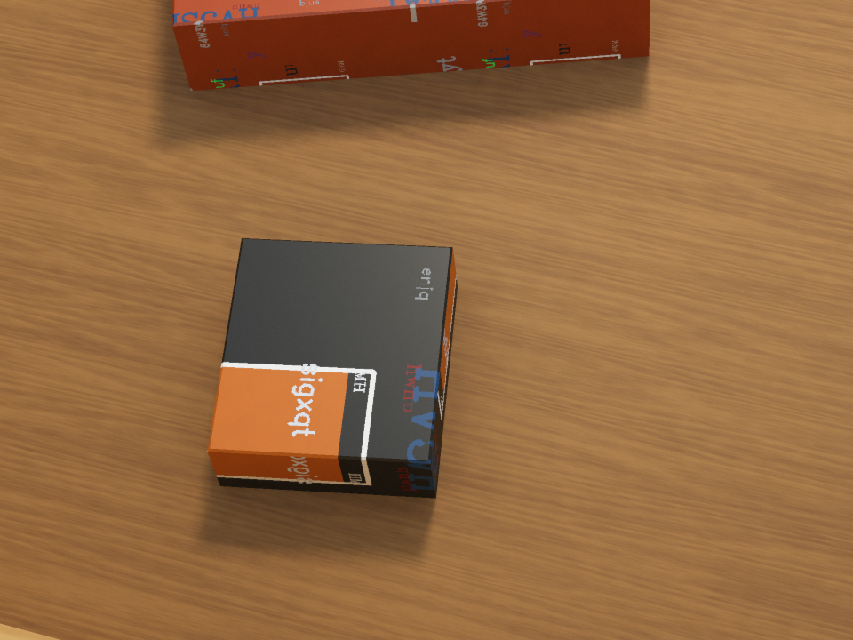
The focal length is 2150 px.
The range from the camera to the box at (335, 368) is 70 centimeters.
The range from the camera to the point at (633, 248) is 75 centimeters.
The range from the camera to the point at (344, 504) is 71 centimeters.
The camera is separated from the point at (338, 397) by 70 centimeters.
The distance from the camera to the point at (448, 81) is 79 centimeters.
